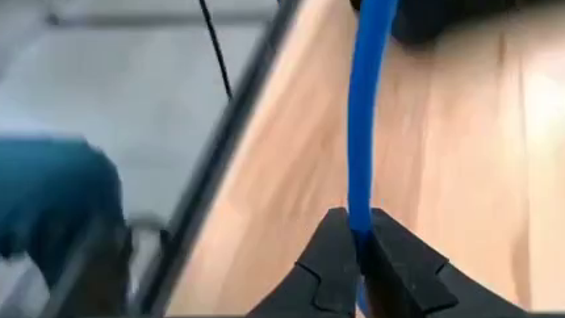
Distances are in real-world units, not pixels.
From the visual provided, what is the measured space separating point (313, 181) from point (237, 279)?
57 millimetres

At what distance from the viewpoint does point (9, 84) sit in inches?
77.49

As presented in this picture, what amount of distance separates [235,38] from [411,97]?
1558mm

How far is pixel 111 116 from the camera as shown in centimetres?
160.4

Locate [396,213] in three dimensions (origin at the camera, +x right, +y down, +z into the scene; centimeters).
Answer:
(5.0, 2.4, 18.2)

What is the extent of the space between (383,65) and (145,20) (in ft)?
6.431

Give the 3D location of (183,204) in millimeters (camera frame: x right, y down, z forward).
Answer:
(-49, 23, 219)

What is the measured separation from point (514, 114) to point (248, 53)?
1.474 metres

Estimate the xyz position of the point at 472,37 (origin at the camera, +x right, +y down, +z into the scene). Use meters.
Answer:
(0.110, -0.070, 0.237)

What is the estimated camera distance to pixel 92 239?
0.167 meters

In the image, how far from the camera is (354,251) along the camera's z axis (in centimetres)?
7.9

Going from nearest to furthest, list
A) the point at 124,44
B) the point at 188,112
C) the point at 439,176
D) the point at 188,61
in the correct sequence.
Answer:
1. the point at 439,176
2. the point at 188,112
3. the point at 188,61
4. the point at 124,44

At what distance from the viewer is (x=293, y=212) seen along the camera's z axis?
0.645 feet

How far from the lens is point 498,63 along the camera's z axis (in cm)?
21.9

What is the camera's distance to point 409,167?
194 mm

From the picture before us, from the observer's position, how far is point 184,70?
1659mm

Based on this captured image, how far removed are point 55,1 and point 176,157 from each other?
1.597 m

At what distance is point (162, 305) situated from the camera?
0.610ft

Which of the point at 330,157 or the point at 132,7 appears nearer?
the point at 330,157

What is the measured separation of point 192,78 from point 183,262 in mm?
1479

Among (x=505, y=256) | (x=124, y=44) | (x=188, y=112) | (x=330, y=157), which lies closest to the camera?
(x=505, y=256)

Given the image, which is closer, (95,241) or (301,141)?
(95,241)

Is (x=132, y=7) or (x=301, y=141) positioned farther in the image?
(x=132, y=7)
